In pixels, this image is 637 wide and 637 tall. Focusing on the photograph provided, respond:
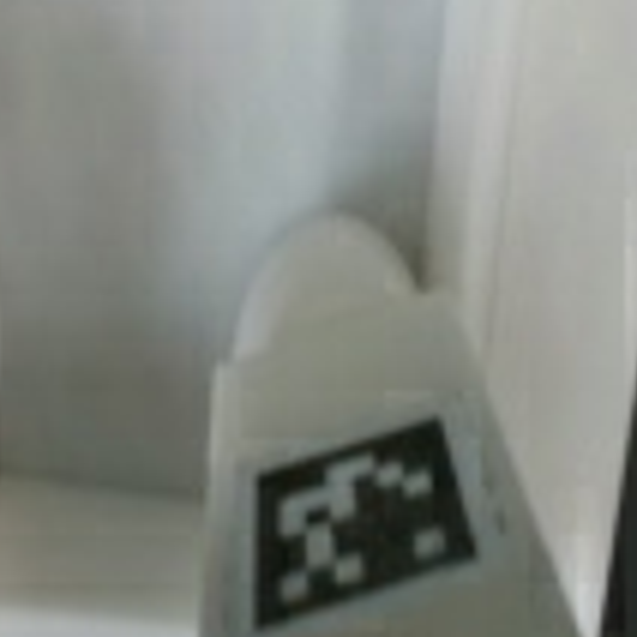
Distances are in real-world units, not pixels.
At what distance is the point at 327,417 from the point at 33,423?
0.07 meters

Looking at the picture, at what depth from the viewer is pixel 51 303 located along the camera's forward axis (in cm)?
14.8

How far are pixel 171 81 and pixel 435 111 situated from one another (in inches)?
1.59

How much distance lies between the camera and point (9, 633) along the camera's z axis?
5.08 inches

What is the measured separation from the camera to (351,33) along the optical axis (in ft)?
0.47

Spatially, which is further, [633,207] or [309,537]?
[633,207]

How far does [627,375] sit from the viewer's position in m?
0.13

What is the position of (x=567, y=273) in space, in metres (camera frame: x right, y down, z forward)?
(0.033, -0.003, 0.125)

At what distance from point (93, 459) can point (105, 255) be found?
1.9cm

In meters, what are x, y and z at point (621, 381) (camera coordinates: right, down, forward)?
(0.041, 0.005, 0.128)

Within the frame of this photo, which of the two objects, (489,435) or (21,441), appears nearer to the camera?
(489,435)

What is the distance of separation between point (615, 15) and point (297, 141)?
0.159 ft

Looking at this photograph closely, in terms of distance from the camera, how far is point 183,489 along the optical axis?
15.5 cm

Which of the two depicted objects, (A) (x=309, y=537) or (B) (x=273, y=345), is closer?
(A) (x=309, y=537)

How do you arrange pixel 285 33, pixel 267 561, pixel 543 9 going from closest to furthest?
pixel 267 561 < pixel 543 9 < pixel 285 33

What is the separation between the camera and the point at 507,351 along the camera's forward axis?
0.415 feet

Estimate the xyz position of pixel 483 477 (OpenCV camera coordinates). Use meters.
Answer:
(0.016, 0.009, 0.091)

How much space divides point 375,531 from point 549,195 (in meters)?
0.05

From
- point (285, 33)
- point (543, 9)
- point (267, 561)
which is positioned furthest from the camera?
point (285, 33)

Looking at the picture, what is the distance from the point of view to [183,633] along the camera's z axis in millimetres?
131

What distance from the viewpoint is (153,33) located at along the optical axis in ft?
0.47

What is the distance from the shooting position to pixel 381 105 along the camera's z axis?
0.15 metres

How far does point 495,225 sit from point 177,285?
0.05 m
